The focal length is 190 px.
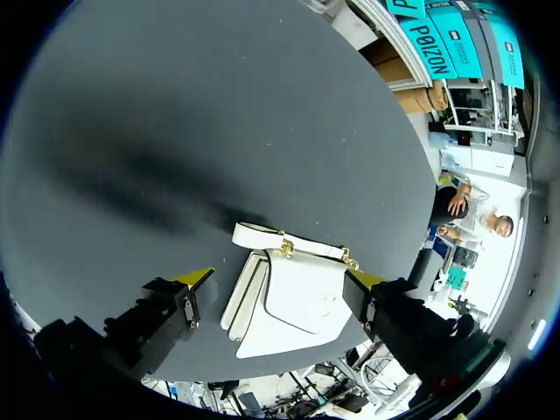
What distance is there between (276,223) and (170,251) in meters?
0.12

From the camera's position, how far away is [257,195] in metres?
0.20

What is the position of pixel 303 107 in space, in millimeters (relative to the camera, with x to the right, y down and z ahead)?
(29, -123, 201)

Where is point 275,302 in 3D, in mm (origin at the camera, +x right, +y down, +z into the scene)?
(-4, 91, 162)

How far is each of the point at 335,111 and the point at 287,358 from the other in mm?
468

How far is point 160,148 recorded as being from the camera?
0.458 feet

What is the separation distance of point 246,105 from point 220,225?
12.8 centimetres

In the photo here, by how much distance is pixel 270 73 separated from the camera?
17.2 centimetres

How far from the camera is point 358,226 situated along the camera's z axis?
29.7cm

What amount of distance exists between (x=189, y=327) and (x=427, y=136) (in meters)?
3.79

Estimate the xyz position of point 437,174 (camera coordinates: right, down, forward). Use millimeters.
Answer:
(3363, -718, 2848)

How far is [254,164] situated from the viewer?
188 millimetres

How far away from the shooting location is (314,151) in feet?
0.73

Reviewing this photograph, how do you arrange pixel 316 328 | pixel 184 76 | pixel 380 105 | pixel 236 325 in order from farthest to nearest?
pixel 380 105, pixel 316 328, pixel 236 325, pixel 184 76

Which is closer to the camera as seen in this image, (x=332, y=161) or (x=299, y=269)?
(x=299, y=269)

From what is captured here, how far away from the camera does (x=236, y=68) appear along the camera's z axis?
15.3 cm

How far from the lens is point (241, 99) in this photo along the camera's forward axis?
16.6 cm

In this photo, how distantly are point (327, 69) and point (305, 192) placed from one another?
0.18 meters

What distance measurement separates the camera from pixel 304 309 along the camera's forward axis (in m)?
0.19

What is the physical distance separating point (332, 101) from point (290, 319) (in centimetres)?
27.8

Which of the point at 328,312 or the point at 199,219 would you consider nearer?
the point at 199,219

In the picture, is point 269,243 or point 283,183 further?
point 283,183

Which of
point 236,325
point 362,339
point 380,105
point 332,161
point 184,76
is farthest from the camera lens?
point 362,339
